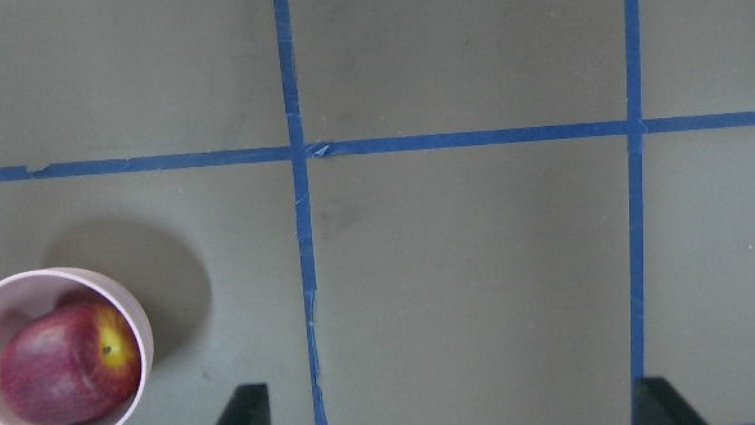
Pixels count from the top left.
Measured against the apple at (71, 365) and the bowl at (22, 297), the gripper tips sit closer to the apple.
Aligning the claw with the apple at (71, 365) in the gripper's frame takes 8.4 inches to the left and 2.9 inches down.
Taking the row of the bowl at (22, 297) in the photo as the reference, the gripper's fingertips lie below it.
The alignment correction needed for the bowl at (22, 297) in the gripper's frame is 10.7 inches to the left and 1.8 inches down.
